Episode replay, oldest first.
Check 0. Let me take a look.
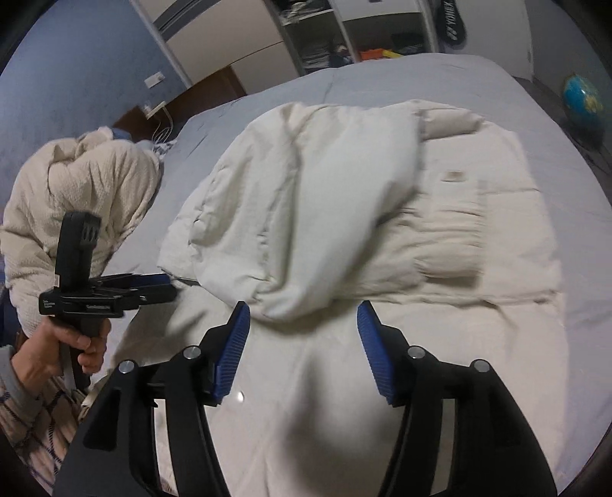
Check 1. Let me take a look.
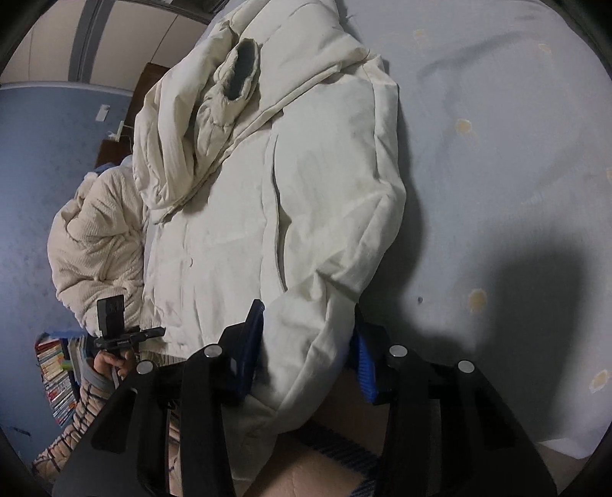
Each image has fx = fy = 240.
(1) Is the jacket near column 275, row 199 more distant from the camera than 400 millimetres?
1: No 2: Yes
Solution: 1
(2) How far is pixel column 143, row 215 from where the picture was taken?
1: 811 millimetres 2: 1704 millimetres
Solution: 1
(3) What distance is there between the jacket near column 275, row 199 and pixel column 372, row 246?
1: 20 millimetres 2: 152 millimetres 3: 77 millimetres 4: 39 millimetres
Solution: 3
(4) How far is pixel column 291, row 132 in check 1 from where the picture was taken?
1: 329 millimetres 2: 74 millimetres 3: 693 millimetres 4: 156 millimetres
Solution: 4
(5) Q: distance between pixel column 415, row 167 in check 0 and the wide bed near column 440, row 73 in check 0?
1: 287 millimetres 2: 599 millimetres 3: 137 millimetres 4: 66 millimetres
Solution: 2
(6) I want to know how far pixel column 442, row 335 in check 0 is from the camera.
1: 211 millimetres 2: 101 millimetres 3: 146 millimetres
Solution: 3
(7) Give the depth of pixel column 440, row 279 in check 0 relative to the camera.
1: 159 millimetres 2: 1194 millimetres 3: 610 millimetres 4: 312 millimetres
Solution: 1
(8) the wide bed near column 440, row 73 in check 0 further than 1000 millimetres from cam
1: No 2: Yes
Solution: 1
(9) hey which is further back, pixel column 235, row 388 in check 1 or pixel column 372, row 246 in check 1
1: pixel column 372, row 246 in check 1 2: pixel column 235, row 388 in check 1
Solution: 1
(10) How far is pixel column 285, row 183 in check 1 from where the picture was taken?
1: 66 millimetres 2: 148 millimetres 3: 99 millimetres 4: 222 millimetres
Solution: 2
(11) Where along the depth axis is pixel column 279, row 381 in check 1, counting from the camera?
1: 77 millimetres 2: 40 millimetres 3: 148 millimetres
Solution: 1
